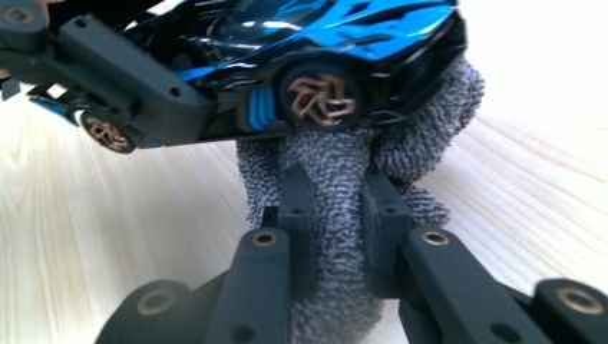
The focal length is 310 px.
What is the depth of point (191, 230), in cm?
20.3
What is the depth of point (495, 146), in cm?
18.7
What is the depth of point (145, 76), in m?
0.079
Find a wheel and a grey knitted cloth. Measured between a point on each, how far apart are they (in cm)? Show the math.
Wheel: pixel (320, 92), depth ≈ 7.5 cm
Grey knitted cloth: pixel (334, 318), depth ≈ 7.9 cm
Difference in the image plane ≈ 5.7 cm
Depth difference = 7.9 − 7.5 = 0.4 cm
Total distance = √(difference in the image plane² + depth difference²) = √(5.7² + 0.4²) = 5.7 cm
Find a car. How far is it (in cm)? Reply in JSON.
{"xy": [330, 66], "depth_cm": 6.9}
